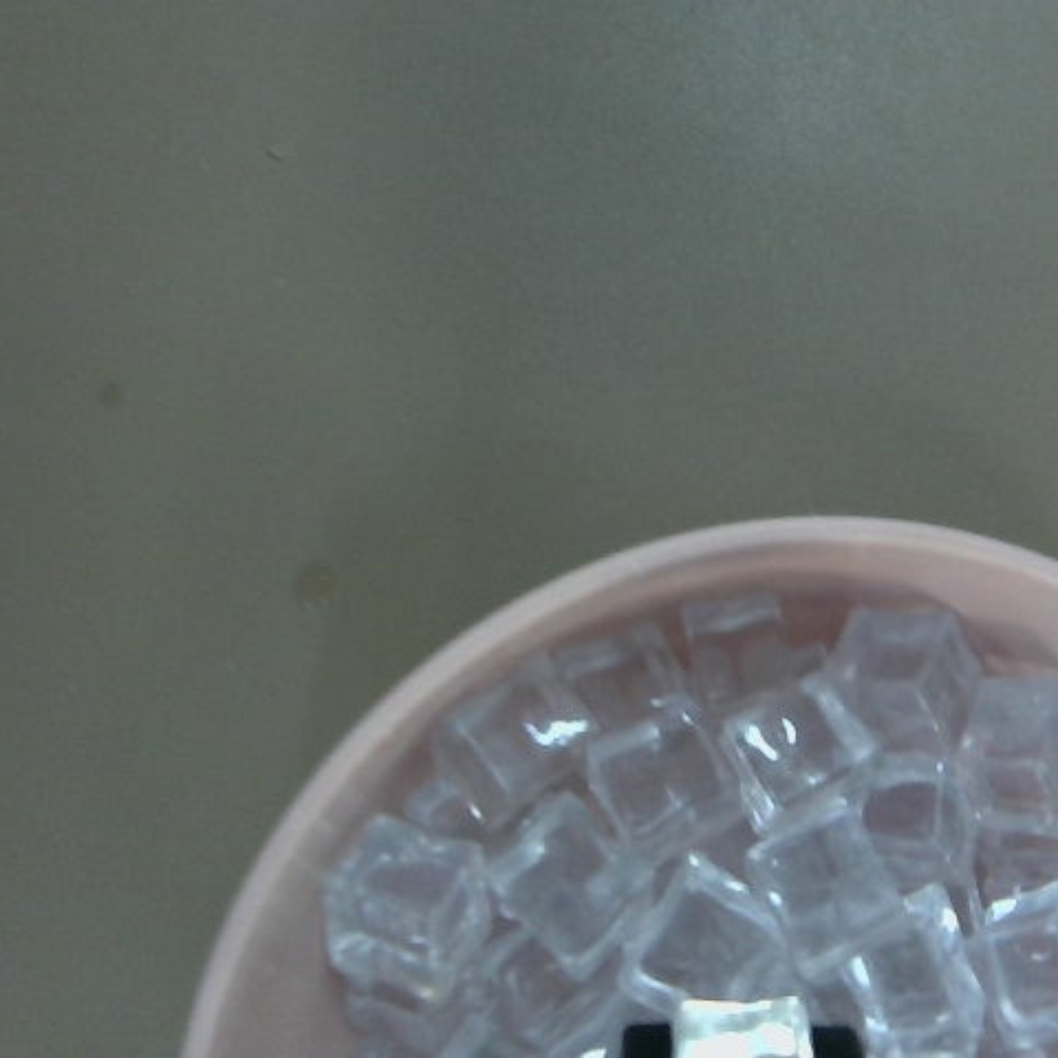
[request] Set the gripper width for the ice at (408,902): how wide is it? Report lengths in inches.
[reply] 1.2 in
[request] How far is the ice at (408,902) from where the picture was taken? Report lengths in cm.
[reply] 18.6 cm
